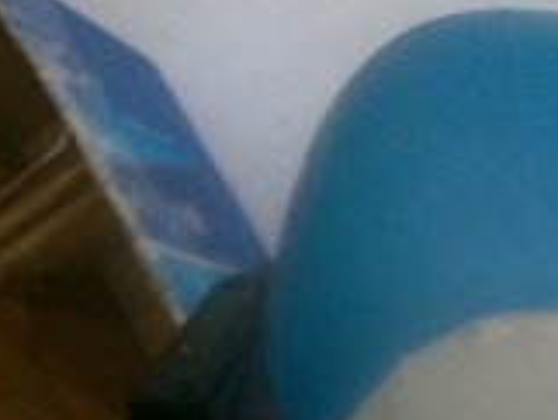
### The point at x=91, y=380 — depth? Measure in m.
approx. 0.392 m

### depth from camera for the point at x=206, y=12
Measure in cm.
approx. 47.0 cm

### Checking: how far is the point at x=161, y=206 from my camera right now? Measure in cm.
approx. 33.0 cm

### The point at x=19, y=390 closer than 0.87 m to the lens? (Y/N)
Y

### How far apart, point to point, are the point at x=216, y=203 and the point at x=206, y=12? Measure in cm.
approx. 12.7 cm

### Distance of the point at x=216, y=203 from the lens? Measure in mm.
approx. 413 mm

